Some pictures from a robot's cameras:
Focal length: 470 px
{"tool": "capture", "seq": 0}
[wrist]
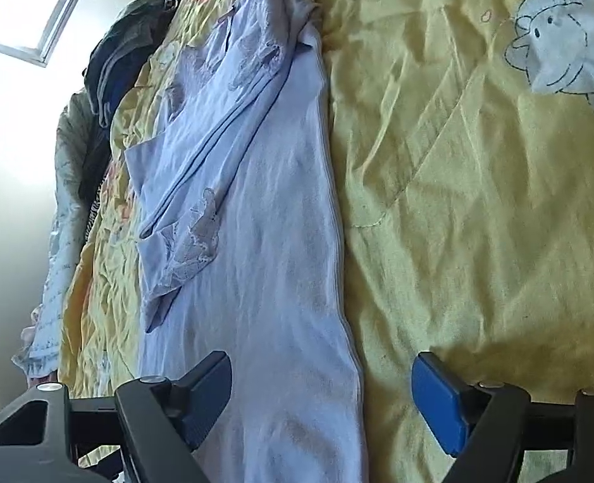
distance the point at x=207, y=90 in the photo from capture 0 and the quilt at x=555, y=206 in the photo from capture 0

About 37.5cm.

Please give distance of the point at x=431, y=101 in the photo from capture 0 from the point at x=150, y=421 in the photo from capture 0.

approx 16.1cm

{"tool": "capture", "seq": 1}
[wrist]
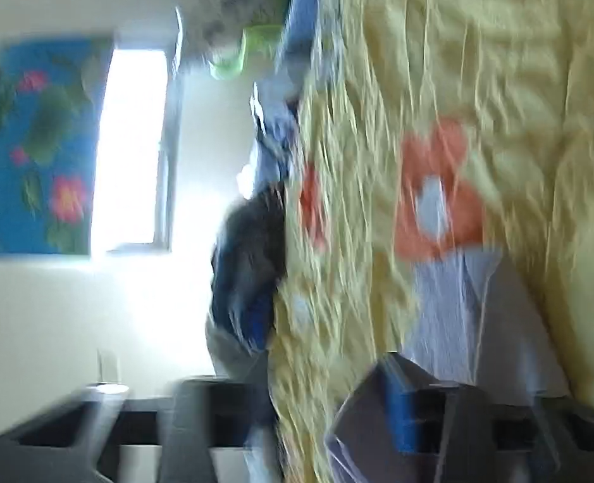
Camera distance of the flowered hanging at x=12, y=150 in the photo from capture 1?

Depth: 214.8cm.

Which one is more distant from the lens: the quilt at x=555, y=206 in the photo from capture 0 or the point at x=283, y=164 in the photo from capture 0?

The point at x=283, y=164 in the photo from capture 0.

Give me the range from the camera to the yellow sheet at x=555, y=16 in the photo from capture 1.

Somewhere near 13.5cm.

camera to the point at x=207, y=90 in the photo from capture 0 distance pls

Depth: 43.6cm.

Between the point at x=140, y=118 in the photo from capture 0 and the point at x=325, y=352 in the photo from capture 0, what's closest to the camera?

The point at x=325, y=352 in the photo from capture 0, I think.

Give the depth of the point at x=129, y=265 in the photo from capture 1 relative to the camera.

Roughly 219.4cm.

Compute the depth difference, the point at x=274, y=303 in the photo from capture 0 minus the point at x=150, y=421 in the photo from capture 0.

The point at x=274, y=303 in the photo from capture 0 sits 15.7cm further back.

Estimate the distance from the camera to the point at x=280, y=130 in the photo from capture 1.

Roughly 78.8cm.

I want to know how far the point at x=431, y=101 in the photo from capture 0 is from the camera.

Its depth is about 18.4cm.

